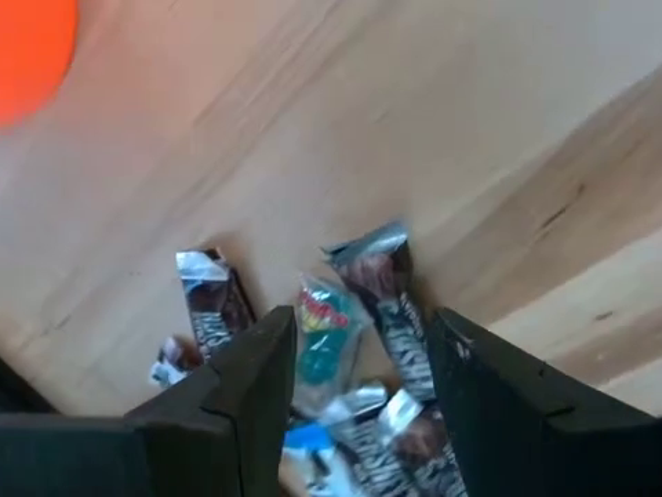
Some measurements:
Is it the case that point (607,187) is closer to the camera than point (196,316)? True or false?
=> True
Okay, point (508,51) versus point (196,199): which one's closer to the camera?
=> Point (508,51)
Report the point-to-point distance between point (607,187) and point (196,316). (Unit: cm)
=> Approximately 16 centimetres
How far back from the lens is point (618,220)? (Unit: cm)
=> Approximately 15 centimetres
Can you tell how far point (446,112) is from the camera? (Unit: cm)
=> Approximately 15 centimetres
How far from the camera would you say point (646,53) is? (Unit: cm)
=> Approximately 13 centimetres
